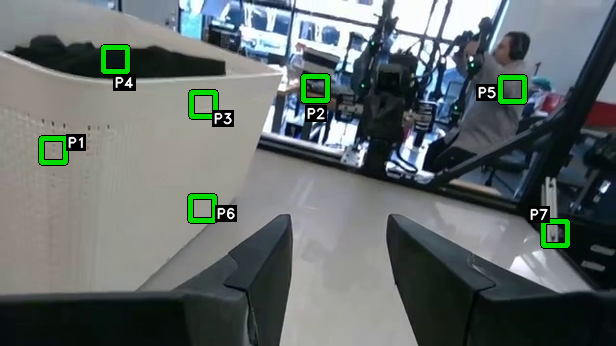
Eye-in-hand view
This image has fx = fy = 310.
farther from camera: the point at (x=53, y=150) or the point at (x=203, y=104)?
the point at (x=203, y=104)
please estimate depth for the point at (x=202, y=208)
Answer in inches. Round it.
15 in
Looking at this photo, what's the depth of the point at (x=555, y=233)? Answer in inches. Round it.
25 in
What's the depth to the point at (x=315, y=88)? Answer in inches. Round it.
90 in
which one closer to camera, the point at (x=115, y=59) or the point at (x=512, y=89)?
the point at (x=115, y=59)
